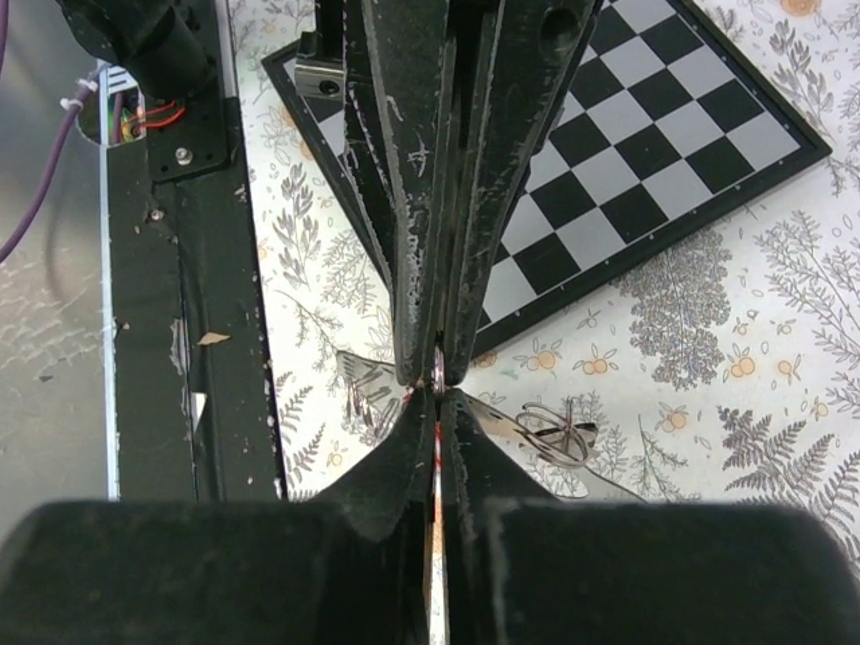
Q: is the chessboard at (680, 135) more right than the gripper fingers
Answer yes or no.
A: yes
Q: Along the tool's pointing axis, how far past the tip is the chessboard?
A: 29.4cm
